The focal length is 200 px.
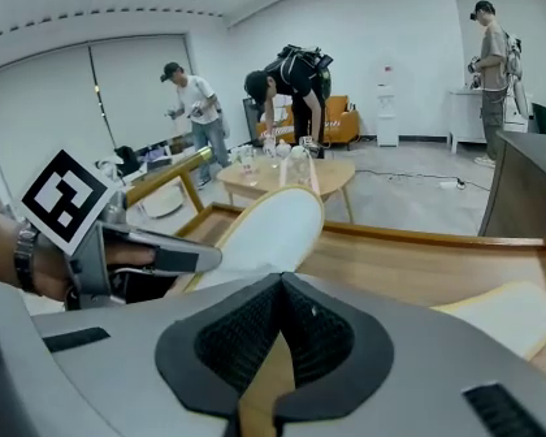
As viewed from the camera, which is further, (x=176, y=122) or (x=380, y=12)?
(x=176, y=122)

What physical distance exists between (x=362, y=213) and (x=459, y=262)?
125.8 cm

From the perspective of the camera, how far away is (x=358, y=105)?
251.2cm

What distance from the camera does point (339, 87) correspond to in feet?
8.187

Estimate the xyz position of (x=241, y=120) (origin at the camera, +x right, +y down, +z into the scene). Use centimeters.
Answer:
(-67.9, -199.5, 368.3)

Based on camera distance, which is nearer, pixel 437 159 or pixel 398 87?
pixel 437 159

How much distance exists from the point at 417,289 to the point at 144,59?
154.83 inches

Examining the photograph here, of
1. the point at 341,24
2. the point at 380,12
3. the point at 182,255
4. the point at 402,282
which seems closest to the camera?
the point at 182,255

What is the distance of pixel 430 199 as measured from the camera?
50.05 inches

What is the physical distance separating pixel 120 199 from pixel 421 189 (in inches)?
73.94

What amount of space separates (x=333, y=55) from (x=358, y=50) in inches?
15.41

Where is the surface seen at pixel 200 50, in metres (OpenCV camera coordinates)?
(-1.362, -2.938, 2.622)

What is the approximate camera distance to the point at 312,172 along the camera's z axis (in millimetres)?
900

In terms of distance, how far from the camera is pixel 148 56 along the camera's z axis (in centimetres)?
221.1

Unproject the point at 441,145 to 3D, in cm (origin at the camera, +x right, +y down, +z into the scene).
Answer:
(225.3, -88.6, 198.3)

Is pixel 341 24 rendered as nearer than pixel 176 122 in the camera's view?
Yes

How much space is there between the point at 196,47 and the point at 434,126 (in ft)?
13.440

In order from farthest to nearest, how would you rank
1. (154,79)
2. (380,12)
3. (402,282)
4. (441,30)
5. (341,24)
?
(154,79) → (341,24) → (380,12) → (441,30) → (402,282)

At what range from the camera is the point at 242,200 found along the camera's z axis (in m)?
1.898

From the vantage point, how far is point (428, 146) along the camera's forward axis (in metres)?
2.059

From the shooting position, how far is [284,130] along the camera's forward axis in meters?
3.004

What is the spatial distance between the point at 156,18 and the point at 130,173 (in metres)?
2.542

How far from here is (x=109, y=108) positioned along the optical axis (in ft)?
7.059
